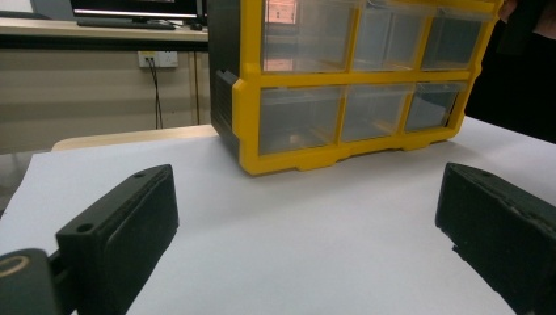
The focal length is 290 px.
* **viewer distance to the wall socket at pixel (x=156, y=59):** 162.6 cm
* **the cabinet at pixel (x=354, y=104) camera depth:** 38.2 cm
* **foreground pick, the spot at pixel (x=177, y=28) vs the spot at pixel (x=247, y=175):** the spot at pixel (x=247, y=175)
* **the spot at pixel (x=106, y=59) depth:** 155.6 cm
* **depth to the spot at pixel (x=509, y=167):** 42.5 cm
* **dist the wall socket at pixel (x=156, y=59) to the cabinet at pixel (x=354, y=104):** 155.9 cm
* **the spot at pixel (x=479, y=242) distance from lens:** 7.7 cm
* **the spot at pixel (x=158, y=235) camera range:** 8.4 cm
